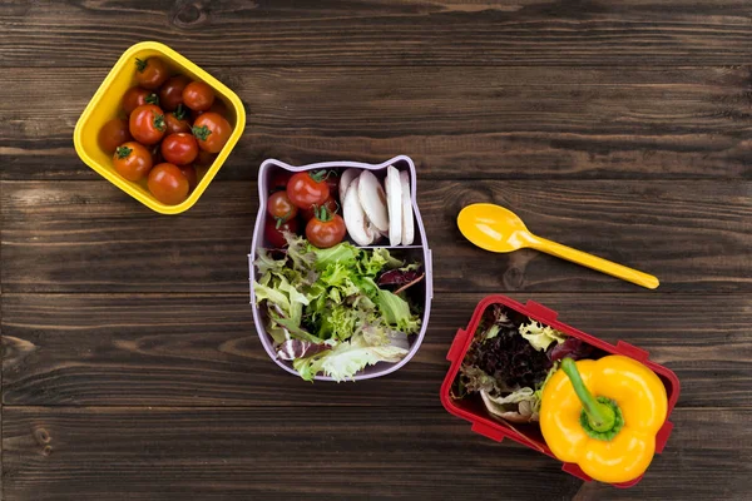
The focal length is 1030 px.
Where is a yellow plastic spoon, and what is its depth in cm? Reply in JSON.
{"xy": [518, 237], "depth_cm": 77.7}
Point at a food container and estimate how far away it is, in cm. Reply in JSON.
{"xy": [532, 431], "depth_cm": 74.0}
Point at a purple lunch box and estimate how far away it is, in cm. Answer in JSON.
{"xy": [404, 251], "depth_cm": 76.0}
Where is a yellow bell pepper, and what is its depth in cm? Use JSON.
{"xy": [603, 416], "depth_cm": 67.5}
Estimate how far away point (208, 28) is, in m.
0.787
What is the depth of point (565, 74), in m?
0.790
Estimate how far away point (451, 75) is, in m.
0.790
